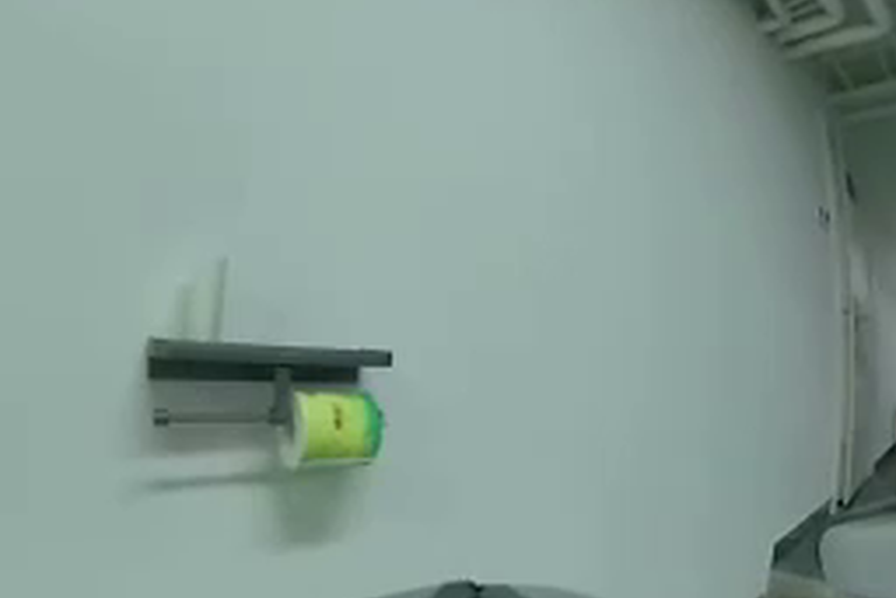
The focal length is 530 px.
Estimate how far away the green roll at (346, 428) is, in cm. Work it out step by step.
Actual size ≈ 11.0 cm
Opposite edges: (292, 428), (383, 428)
Size in the image = 383 - 292 = 91 px
Depth = focal length * actual size / size in the image = 530 * 11.0 / 91 = 64.1 cm
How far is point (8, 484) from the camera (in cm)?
46.3
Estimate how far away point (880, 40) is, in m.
2.104
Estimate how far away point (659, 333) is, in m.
1.242
